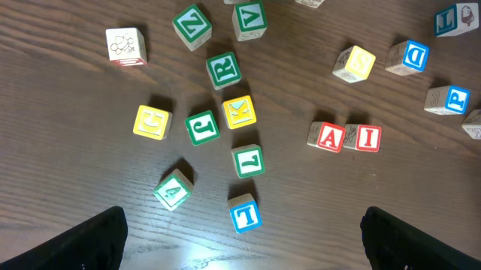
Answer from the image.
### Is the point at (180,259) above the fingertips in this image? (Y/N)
N

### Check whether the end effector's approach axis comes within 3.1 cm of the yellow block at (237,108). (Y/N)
Y

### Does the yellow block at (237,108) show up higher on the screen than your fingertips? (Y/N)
Y

